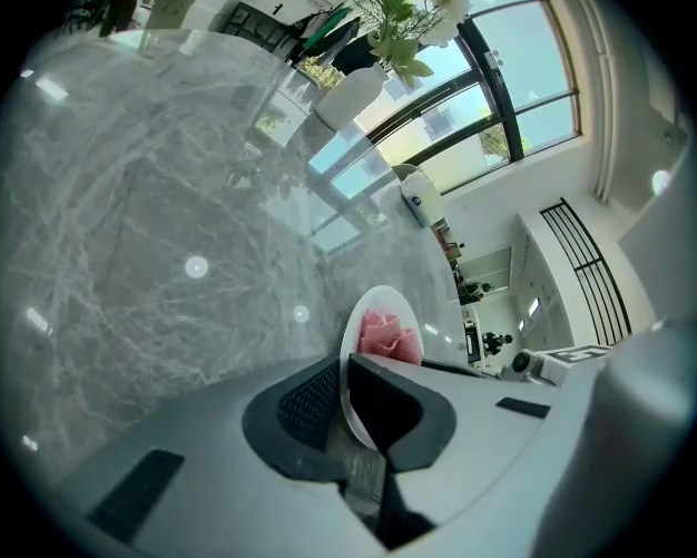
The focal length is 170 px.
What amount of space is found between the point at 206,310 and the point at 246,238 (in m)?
0.044

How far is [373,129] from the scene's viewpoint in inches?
85.77

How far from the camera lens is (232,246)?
2.99 inches

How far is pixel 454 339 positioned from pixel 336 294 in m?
0.466

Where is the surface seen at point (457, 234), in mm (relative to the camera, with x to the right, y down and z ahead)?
(2425, -979, 3310)

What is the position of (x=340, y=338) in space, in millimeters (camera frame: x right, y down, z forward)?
(-6, 45, 123)

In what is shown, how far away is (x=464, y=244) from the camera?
11.453 feet

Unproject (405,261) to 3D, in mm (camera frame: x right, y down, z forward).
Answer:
(95, -29, 269)

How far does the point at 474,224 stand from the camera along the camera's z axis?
3.016m

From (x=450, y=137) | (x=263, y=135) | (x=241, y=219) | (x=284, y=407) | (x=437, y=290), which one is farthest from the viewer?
(x=450, y=137)

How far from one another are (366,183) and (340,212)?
0.423ft

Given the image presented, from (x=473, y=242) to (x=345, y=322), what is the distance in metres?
4.479

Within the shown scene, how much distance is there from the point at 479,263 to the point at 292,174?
204.60 inches

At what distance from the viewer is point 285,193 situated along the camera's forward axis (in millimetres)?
116

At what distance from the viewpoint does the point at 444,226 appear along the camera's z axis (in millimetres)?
2800

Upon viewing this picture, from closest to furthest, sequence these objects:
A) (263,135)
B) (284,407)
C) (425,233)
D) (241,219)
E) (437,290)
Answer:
(284,407) < (241,219) < (263,135) < (437,290) < (425,233)

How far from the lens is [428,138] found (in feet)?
7.103

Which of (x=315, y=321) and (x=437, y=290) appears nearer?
(x=315, y=321)

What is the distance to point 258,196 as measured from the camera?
9.7 centimetres

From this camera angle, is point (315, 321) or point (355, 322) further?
point (355, 322)

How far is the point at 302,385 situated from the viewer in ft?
0.223

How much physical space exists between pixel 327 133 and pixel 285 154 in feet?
0.460
